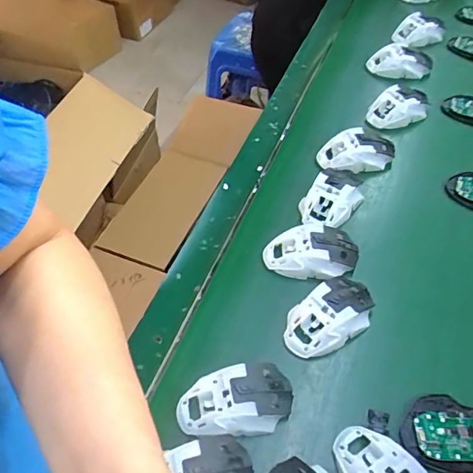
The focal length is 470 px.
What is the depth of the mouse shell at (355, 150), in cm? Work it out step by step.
Edges: (320, 148), (393, 158)
Actual span: about 10.8 cm
Span in pixels = sqrt((393 - 320)^2 + (158 - 148)^2) = 74 px
Distance = focal length * actual span / span in pixels = 470 * 10.8 / 74 = 68.6 cm
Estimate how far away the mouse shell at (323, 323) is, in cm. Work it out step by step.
Edges: (286, 347), (367, 289)
Actual span: about 11.3 cm
Span in pixels = sqrt((367 - 286)^2 + (347 - 289)^2) = 100 px
Distance = focal length * actual span / span in pixels = 470 * 11.3 / 100 = 53.1 cm
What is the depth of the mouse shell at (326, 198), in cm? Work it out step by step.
Edges: (301, 198), (363, 198)
Actual span: about 8.4 cm
Span in pixels = 363 - 301 = 62 px
Distance = focal length * actual span / span in pixels = 470 * 8.4 / 62 = 63.7 cm
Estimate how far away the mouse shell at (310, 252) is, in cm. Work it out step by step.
Edges: (262, 254), (358, 254)
Actual span: about 12.1 cm
Span in pixels = 358 - 262 = 96 px
Distance = focal length * actual span / span in pixels = 470 * 12.1 / 96 = 59.2 cm
